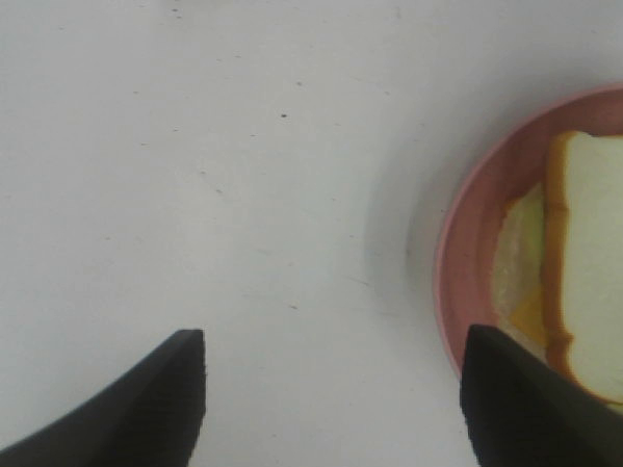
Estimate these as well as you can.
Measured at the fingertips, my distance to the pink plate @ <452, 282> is 18.2 cm.
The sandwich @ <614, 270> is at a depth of 24.6 cm.
